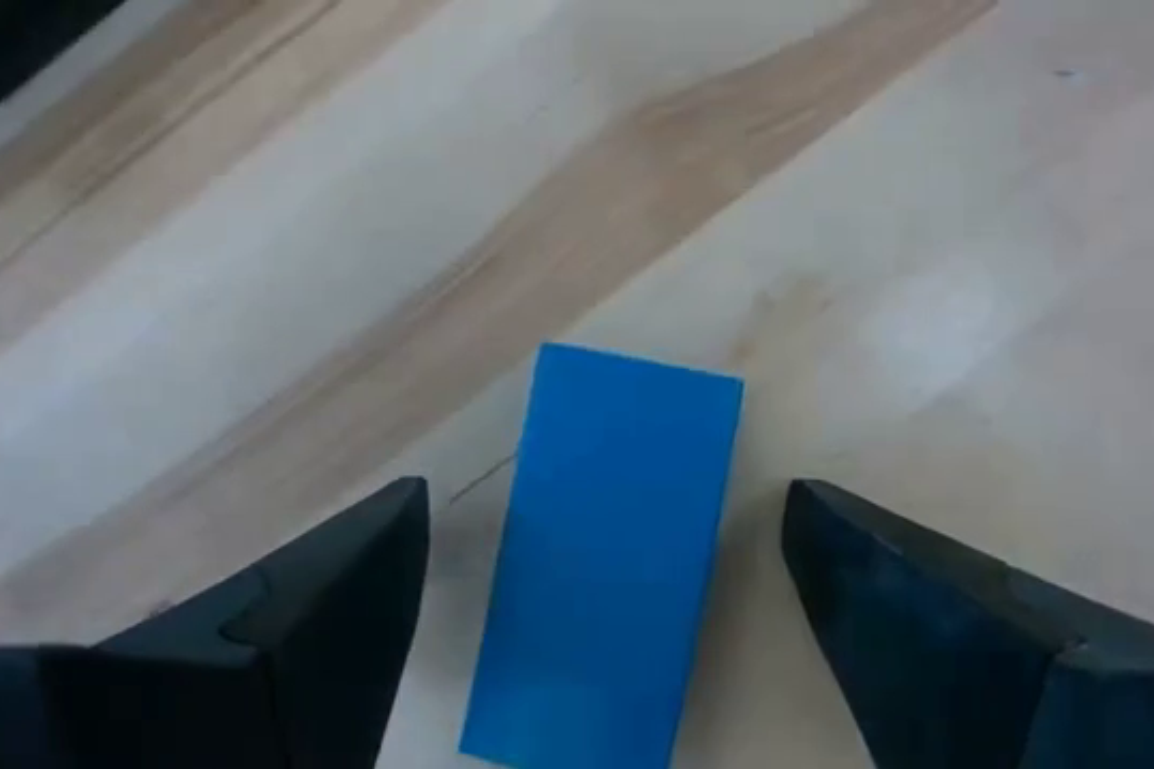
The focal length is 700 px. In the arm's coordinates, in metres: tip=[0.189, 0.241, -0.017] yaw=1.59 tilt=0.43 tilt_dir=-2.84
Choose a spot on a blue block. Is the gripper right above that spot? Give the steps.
Blue block: pixel (606, 558)
Going straight down, the gripper lands at: (621, 513)
Error right in the image ≈ -0.001 m
Error up in the image ≈ -0.003 m
Image right, in the arm's axes = (cos(yaw), sin(yaw)) = (cos(1.59), sin(1.59)) = (-0.019, 1.000)
Image up, in the arm's axes = (-sin(yaw), cos(yaw)) = (-1.000, -0.019)
Move = error right × image right + error up × image up = -0.001 × (-0.019, 1.000) + (-0.003) × (-1.000, -0.019) = (0.003, -0.001) m
New position = tip + move = (0.189, 0.241) + (0.003, -0.001) = (0.192, 0.240) m
Length of the move = √(0.003² + (-0.001)²) = 0.003 m
Lined up (within 0.02 m)? 0.003 < 0.02, so yes
